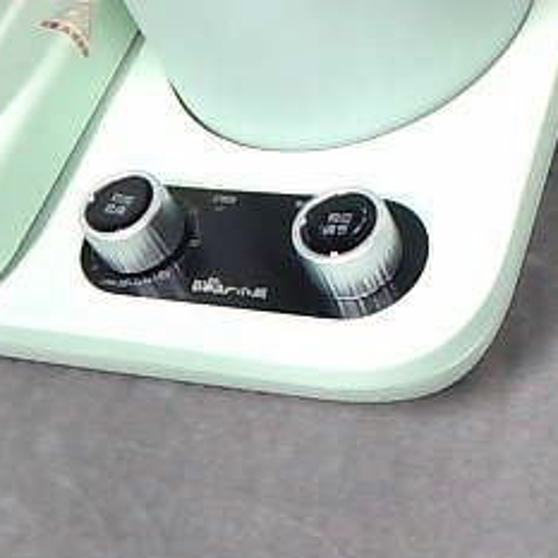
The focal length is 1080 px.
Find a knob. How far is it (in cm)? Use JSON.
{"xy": [348, 243], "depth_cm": 34.7}
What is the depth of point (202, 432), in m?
0.411
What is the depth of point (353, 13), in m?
0.348
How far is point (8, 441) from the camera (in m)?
0.436
